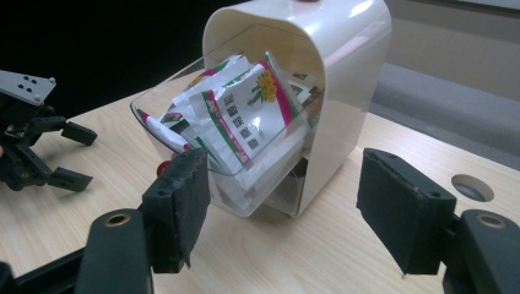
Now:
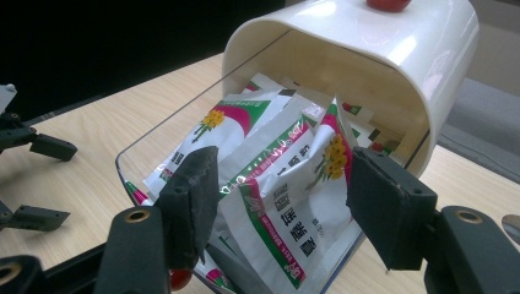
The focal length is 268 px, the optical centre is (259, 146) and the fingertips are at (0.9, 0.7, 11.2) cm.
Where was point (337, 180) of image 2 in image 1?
[272, 103]
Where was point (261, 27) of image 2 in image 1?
[226, 17]
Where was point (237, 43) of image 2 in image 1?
[211, 31]
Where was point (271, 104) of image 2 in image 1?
[230, 61]
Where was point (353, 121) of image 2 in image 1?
[299, 83]
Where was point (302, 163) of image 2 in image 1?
[240, 81]
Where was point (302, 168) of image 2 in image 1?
[241, 85]
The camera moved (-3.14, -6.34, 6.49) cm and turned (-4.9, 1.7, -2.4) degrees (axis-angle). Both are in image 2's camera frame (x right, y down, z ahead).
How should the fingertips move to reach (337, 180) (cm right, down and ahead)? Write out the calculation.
Match in image 1: (272, 103)
Lens distortion: small
Without the rotation = (272, 103) rotated by (4.9, -1.7, 2.4) degrees = (266, 80)
Shift in y = 80 − 180 = -100 px
Pixels from centre = 80 − 146 = -66 px
Depth = (focal length × move down − pixels from centre × move ahead) / shift = (268 × (-6.34) − (-66) × 6.49) / (-100) = (-1699.12 − (-428.34)) / (-100) = -1270.78 / (-100) = 12.7 cm
Right of the camera = (x − centre x) × depth / focal length = (337 − 259) × 12.7 / 268 = 3.7 cm
Down from the camera = (y − centre y) × depth / focal length = (180 − 146) × 12.7 / 268 = 1.6 cm
From the fingertips = (right, down, depth) − fingertips = (3.7, 1.6, 12.7) − (0.9, 0.7, 11.2) = (2.8, 0.9, 1.5) cm
Between the fingers? maybe
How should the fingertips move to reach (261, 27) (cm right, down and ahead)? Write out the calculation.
Match in image 1: (226, 17)
Lens distortion: small
Without the rotation = (226, 17) rotated by (4.9, -1.7, 2.4) degrees = (222, -15)
Shift in y = -15 − 27 = -42 px
Pixels from centre = -15 − 146 = -161 px
Depth = (focal length × move down − pixels from centre × move ahead) / shift = (268 × (-6.34) − (-161) × 6.49) / (-42) = (-1699.12 − (-1044.89)) / (-42) = -654.23 / (-42) = 15.6 cm
Right of the camera = (x − centre x) × depth / focal length = (261 − 259) × 15.6 / 268 = 0.1 cm
Down from the camera = (y − centre y) × depth / focal length = (27 − 146) × 15.6 / 268 = -6.9 cm
From the fingertips = (right, down, depth) − fingertips = (0.1, -6.9, 15.6) − (0.9, 0.7, 11.2) = (-0.8, -7.6, 4.4) cm
Between the fingers? no
